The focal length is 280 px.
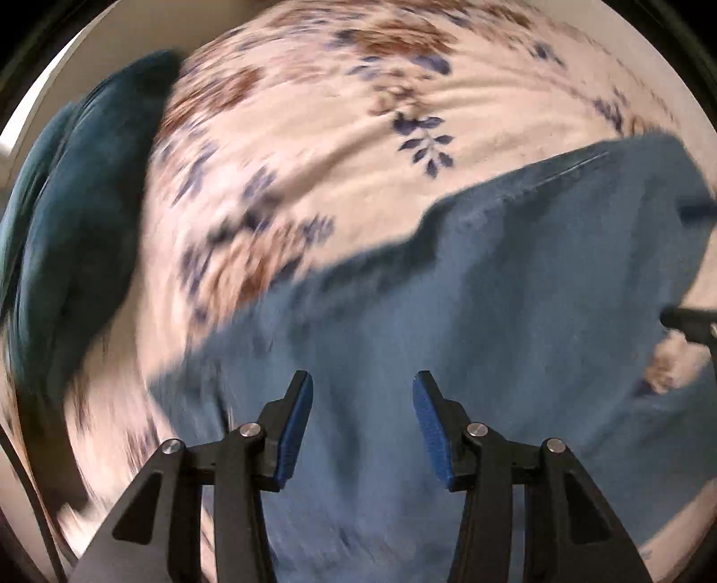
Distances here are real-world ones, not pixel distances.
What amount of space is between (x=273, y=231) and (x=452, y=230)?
0.163 metres

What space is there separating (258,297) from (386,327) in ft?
0.391

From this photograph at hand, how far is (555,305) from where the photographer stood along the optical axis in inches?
6.89

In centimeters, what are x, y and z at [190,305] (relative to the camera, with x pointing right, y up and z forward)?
(-18.5, 0.0, 26.0)

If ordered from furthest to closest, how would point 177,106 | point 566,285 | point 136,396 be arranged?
point 177,106, point 136,396, point 566,285

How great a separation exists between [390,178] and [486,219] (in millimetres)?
92

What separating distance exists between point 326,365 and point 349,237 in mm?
107

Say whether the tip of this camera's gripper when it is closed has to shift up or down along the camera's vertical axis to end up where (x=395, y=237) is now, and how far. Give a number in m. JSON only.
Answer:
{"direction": "up", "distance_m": 0.090}

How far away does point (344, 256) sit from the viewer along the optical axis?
22.3 centimetres

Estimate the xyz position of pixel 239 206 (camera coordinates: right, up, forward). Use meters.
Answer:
(-0.130, 0.107, 0.264)

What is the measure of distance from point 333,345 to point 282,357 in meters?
0.045

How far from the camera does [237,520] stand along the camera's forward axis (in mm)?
40

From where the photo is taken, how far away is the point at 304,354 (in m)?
0.216

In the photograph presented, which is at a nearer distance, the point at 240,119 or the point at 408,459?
the point at 408,459

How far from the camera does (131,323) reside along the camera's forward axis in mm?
288

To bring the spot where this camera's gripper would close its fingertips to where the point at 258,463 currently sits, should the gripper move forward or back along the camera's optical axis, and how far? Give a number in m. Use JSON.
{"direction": "back", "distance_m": 0.069}

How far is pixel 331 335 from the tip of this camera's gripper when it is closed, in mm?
87

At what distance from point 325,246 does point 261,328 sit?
0.299 ft

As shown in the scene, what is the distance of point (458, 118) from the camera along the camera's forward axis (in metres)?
0.223

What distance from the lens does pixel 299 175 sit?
0.252 meters

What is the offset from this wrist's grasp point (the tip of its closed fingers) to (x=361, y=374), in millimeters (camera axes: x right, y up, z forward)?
(1, -17, 72)

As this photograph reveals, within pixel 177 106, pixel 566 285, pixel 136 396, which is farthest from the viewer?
pixel 177 106

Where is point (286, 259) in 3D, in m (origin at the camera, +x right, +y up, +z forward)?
(-0.066, 0.041, 0.238)

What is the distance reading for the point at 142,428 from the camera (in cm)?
25.6

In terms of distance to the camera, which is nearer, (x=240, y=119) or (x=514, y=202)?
(x=514, y=202)

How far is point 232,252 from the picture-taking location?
0.256m
